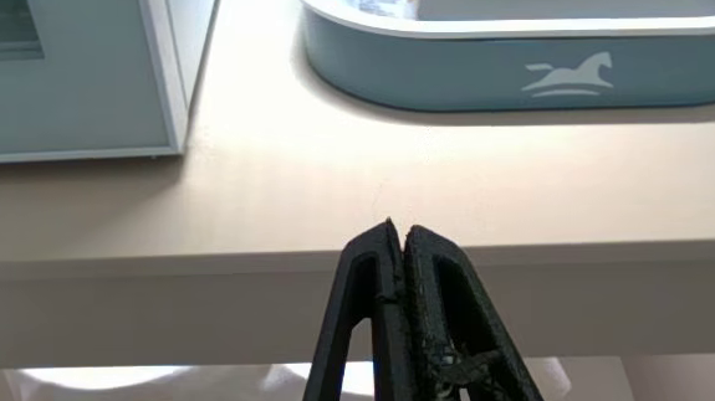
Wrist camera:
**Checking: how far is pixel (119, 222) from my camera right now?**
About 44.8 centimetres.

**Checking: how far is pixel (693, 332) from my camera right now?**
About 47.7 centimetres.

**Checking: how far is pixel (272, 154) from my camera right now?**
About 49.5 centimetres.

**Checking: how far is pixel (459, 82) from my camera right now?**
About 51.5 centimetres.

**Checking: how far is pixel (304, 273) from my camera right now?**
About 43.5 centimetres.

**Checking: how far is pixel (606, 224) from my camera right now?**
About 43.8 centimetres.

